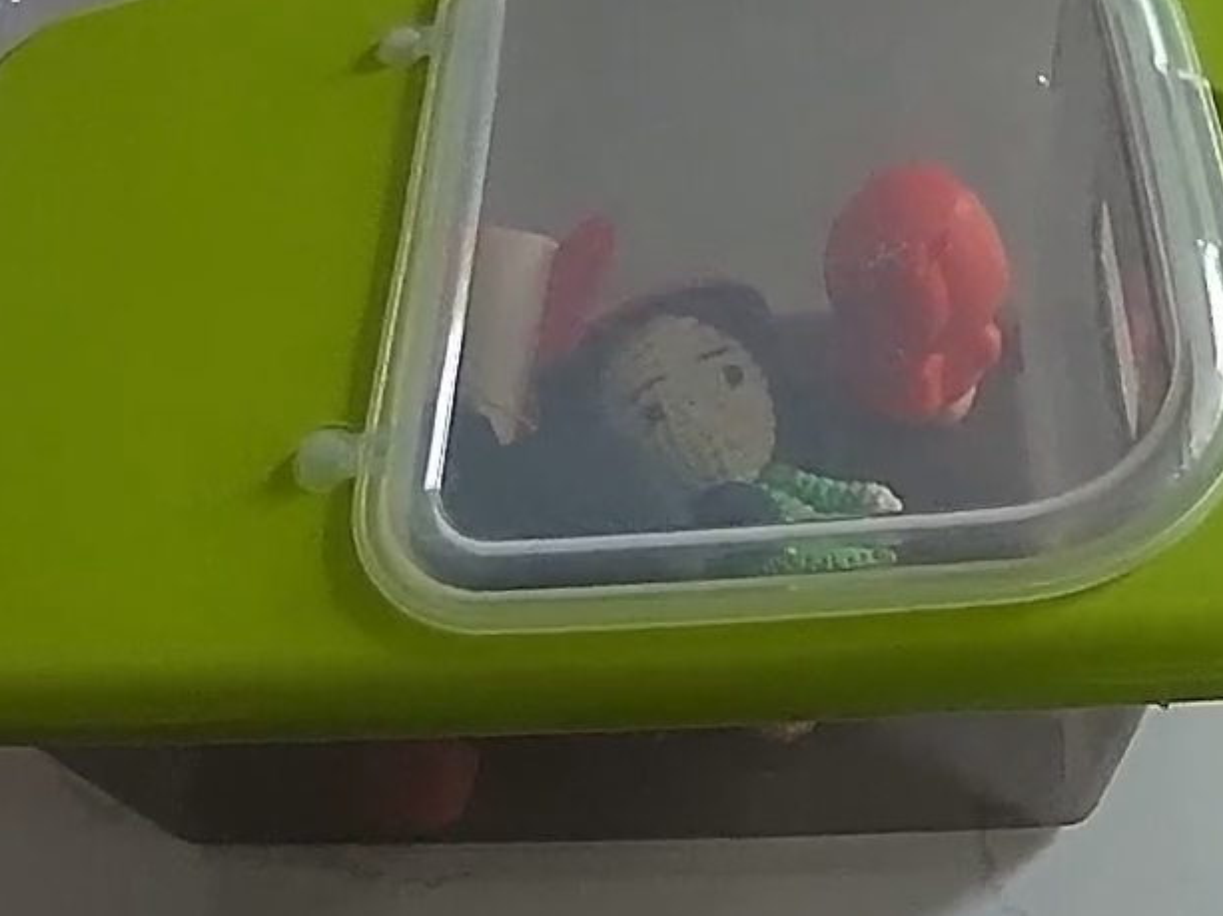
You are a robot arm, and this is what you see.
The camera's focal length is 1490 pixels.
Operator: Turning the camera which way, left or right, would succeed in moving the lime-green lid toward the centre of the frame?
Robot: left
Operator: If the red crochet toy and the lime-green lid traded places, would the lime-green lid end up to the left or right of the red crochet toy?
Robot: right
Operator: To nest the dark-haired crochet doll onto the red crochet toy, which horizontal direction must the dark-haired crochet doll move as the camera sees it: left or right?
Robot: right
